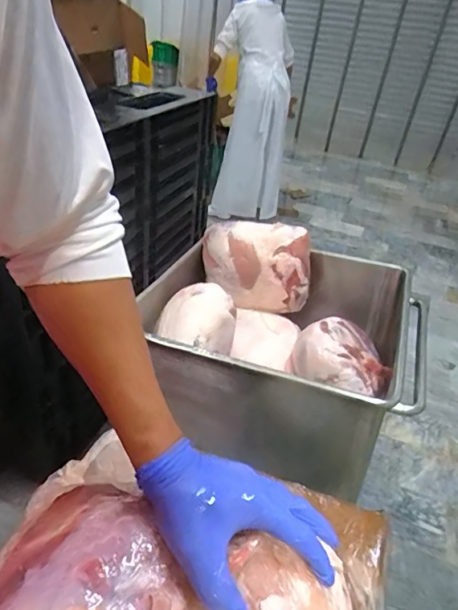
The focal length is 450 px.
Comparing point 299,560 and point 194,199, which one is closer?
point 299,560

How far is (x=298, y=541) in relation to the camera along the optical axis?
36.6 cm

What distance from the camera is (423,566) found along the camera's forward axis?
1256 mm

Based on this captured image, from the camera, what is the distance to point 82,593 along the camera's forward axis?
319 mm

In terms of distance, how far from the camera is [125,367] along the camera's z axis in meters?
0.379

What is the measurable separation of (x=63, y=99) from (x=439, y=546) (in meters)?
1.497

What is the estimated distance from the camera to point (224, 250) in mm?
1333

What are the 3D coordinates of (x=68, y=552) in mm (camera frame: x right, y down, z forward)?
(-123, 190, 341)

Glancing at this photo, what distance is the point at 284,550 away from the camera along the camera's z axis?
0.363m

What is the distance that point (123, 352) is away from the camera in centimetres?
38.1

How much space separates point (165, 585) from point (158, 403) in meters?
0.136

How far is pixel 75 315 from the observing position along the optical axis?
0.372 metres

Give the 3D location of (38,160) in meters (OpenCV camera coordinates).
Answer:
(-0.128, -0.097, 0.302)

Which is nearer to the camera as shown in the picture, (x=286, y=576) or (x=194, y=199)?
(x=286, y=576)

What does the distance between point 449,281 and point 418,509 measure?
162.6cm

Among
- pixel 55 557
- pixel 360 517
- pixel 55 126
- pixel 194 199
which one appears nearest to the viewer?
pixel 55 126

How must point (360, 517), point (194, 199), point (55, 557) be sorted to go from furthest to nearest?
point (194, 199) > point (360, 517) > point (55, 557)

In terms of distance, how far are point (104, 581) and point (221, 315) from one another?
0.828 meters

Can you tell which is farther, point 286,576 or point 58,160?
point 286,576

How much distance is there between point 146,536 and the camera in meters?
0.357

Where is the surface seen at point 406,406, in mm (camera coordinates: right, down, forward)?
(369, 211, 927)

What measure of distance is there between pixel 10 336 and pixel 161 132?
1047mm

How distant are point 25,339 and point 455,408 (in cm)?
153.4
